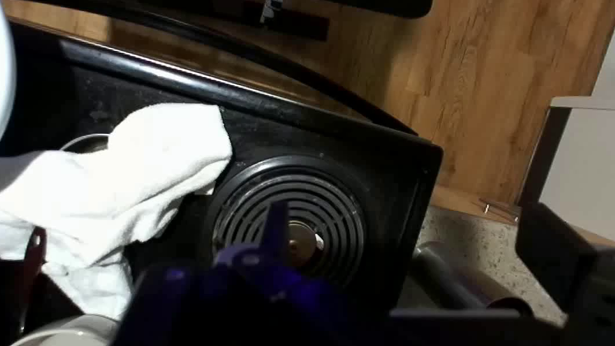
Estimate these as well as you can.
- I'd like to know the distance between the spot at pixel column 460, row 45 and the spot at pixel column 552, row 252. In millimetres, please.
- 1554 millimetres
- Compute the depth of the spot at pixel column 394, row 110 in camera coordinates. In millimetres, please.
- 1521 millimetres
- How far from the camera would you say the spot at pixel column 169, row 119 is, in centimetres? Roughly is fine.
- 48 centimetres
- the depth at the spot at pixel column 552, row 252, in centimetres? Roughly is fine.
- 13 centimetres
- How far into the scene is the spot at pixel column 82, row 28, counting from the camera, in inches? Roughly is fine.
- 52 inches
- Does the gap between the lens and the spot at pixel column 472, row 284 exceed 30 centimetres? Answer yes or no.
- Yes
